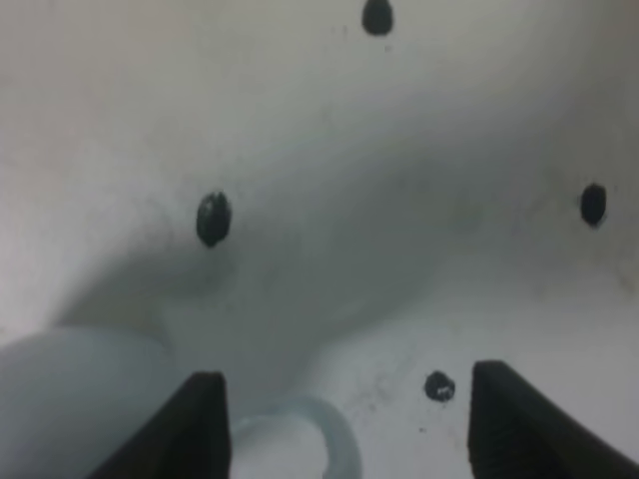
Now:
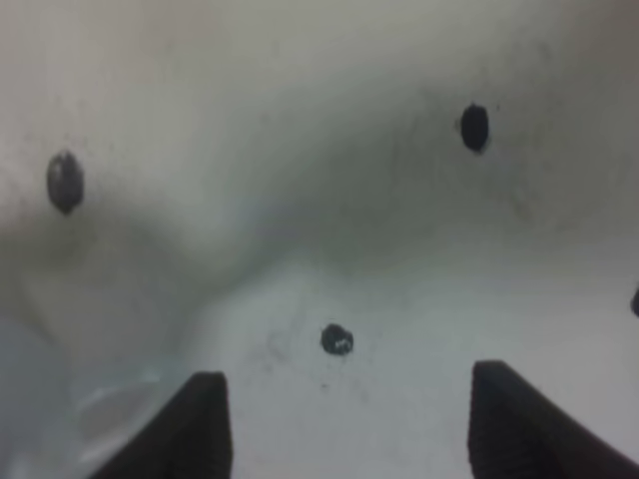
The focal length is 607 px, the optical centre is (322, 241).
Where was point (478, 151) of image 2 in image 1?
[594, 224]
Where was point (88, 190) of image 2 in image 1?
[233, 227]
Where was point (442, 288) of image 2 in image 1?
[544, 348]
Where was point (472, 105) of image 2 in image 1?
[593, 183]
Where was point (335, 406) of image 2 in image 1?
[429, 450]
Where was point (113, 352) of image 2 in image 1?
[231, 380]
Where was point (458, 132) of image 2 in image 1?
[578, 206]
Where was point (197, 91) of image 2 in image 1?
[346, 147]
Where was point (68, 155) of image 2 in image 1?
[220, 194]
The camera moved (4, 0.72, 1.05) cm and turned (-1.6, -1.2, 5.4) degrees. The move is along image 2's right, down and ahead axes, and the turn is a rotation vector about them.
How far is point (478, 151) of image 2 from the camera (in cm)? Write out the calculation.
Match in image 1: (594, 224)
Lens distortion: small
With the camera's turn undone = (594, 224) rotated by (1.6, 1.2, -5.4) degrees = (606, 180)
Disparity in x = 606 − 478 = 128 px
Pixels from centre = 606 − 322 = 284 px
Depth = (focal length × move right − pixels from centre × move ahead) ÷ disparity = (607 × 4 − 284 × 1.05) ÷ 128 = (2428 − 298.2) ÷ 128 = 2129.8 ÷ 128 = 16.6 cm
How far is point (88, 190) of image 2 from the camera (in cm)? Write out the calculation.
Match in image 1: (233, 227)
Lens distortion: small
With the camera's turn undone = (233, 227) rotated by (1.6, 1.2, -5.4) degrees = (244, 218)
Disparity in x = 244 − 88 = 156 px
Pixels from centre = 244 − 322 = -78 px
Depth = (focal length × move right − pixels from centre × move ahead) ÷ disparity = (607 × 4 − (-78) × 1.05) ÷ 156 = (2428 − (-81.9)) ÷ 156 = 2509.9 ÷ 156 = 16.1 cm
